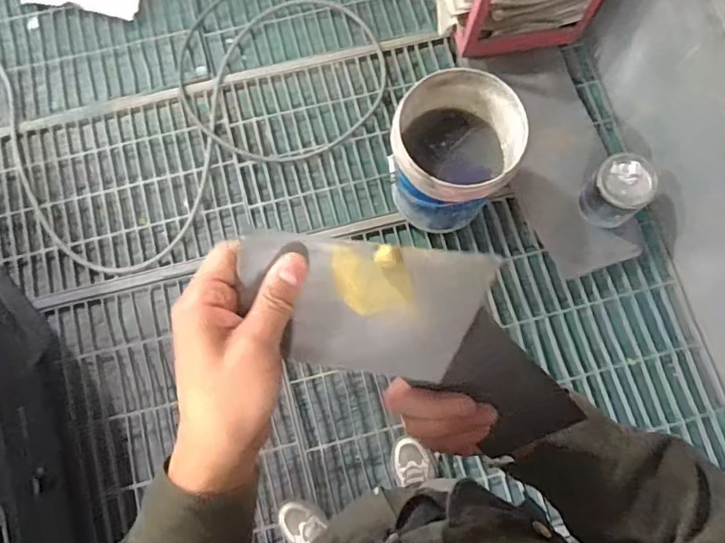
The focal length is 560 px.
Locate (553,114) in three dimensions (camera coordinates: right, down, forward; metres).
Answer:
(0.547, -0.449, 1.629)

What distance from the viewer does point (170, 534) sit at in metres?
0.28

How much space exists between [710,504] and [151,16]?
1973 millimetres

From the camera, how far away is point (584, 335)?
1572mm

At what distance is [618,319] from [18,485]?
4.919ft

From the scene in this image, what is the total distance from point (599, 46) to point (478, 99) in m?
0.53

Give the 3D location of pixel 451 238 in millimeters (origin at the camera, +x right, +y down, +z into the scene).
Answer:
(257, -93, 1614)

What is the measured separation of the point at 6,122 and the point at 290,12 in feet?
3.16

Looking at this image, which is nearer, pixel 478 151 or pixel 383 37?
pixel 478 151

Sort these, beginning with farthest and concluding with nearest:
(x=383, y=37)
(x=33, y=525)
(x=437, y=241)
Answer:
(x=383, y=37), (x=437, y=241), (x=33, y=525)

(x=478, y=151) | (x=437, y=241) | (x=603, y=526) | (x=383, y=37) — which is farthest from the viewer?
(x=383, y=37)

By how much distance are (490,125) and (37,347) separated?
48.08 inches

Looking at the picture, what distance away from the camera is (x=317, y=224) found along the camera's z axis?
1.65 metres

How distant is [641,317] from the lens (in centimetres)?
157.6

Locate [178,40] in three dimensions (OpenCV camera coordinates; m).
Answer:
(-0.586, -0.735, 1.790)

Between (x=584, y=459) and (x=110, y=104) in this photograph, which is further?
(x=110, y=104)

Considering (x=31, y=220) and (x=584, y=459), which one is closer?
(x=584, y=459)

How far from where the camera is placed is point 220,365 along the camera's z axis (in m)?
0.28

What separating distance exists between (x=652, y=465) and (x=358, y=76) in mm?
1582

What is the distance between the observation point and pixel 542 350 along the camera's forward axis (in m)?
1.58

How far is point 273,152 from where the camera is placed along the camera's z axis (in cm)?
169.7

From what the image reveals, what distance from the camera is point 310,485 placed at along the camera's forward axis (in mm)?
1488

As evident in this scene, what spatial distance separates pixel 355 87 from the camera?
1.74m
